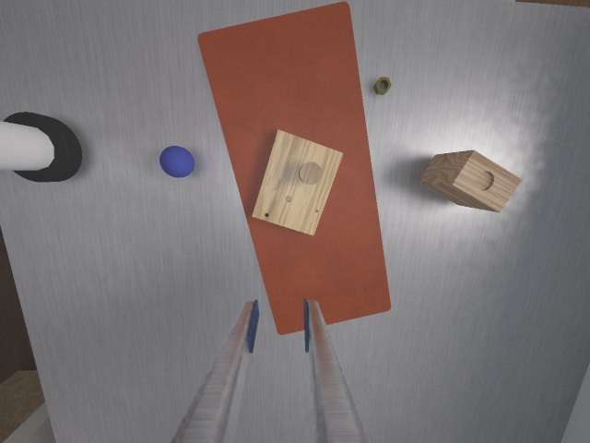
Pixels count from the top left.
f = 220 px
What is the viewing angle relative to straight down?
12 degrees
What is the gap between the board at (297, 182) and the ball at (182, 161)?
97 millimetres
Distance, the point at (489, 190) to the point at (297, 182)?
251 millimetres
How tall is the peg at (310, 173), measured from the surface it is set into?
22 millimetres
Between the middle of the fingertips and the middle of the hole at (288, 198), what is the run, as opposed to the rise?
42 millimetres
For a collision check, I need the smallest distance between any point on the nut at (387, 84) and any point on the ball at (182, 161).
275 millimetres
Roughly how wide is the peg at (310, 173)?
31 millimetres
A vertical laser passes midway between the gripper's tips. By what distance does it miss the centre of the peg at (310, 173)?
88 millimetres
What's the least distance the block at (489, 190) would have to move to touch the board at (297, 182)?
134 millimetres
